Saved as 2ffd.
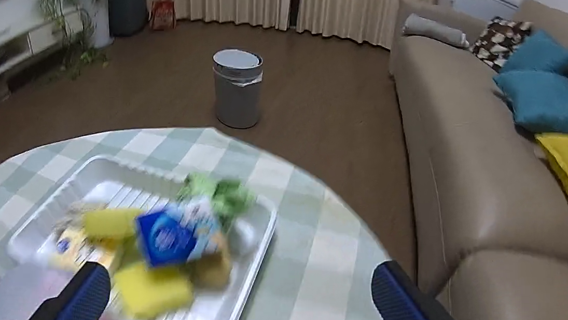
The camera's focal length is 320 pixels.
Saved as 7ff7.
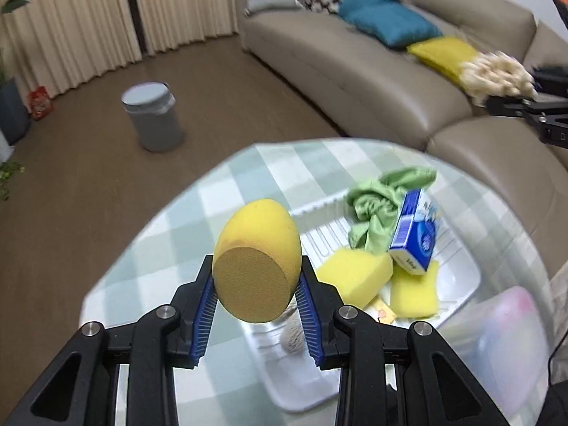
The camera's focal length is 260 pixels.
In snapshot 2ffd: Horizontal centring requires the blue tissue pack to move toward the right.
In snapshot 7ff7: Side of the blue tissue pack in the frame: right.
